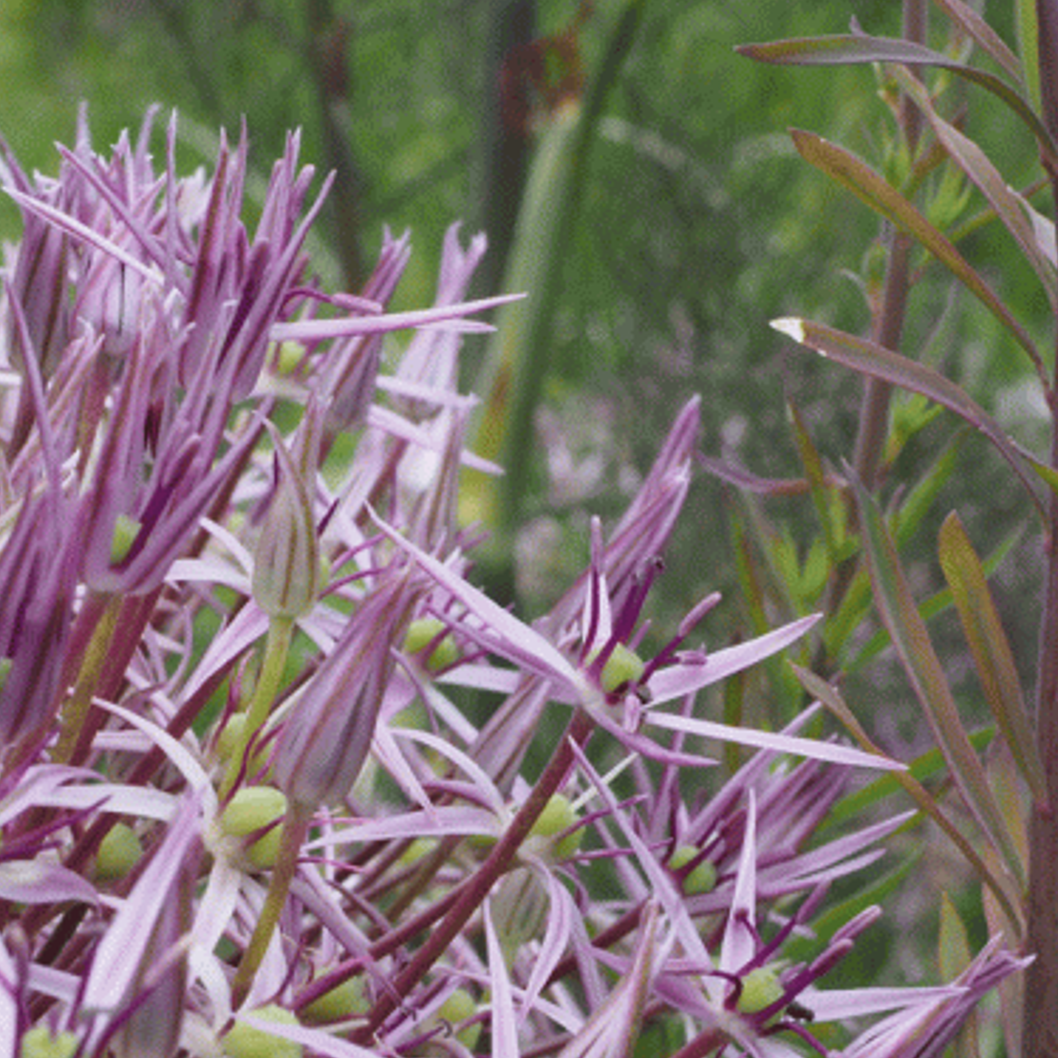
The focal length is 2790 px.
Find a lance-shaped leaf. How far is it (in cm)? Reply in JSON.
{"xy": [929, 677], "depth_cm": 17.9}
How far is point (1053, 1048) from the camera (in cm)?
17.9
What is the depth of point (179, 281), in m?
0.169
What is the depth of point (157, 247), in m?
0.170
